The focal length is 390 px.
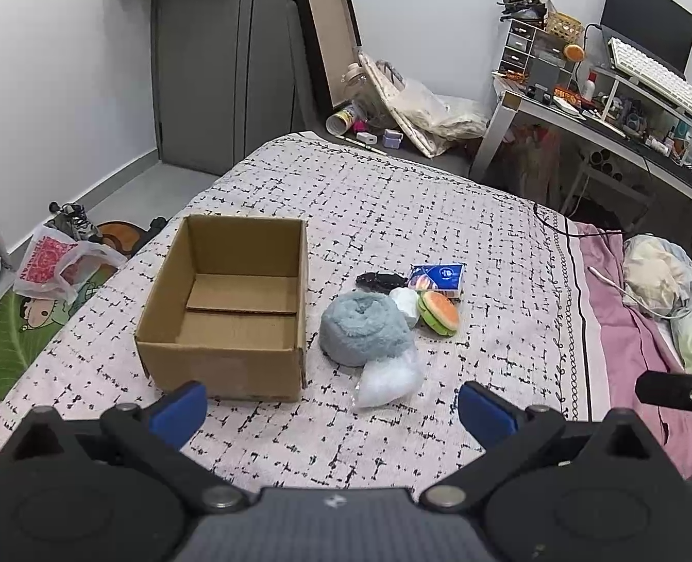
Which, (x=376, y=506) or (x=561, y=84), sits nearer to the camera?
(x=376, y=506)

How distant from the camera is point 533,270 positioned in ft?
1.946

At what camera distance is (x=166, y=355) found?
0.312m

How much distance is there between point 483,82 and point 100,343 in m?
1.241

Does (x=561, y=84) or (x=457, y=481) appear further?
(x=561, y=84)

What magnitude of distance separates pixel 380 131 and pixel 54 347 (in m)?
0.928

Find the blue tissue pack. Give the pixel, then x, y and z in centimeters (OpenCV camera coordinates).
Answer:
[437,279], at (11.8, -0.2, 48.9)

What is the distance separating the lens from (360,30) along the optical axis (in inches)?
43.14

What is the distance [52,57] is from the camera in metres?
0.855

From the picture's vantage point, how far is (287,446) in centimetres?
33.8

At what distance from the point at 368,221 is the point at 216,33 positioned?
1172mm

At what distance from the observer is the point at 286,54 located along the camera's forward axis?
1.217 meters

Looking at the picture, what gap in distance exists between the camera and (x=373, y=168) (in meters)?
0.786

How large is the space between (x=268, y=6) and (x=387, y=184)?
3.111ft

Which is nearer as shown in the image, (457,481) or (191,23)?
(457,481)

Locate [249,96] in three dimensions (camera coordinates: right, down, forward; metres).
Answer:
(-0.378, -0.737, 1.364)

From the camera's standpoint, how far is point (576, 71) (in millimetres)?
867

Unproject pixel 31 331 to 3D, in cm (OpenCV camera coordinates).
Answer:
(-93.5, 14.4, 84.8)

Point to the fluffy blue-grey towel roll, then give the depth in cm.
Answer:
(365, 328), 38.4 cm

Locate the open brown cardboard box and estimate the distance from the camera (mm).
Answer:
(225,310), 454 mm
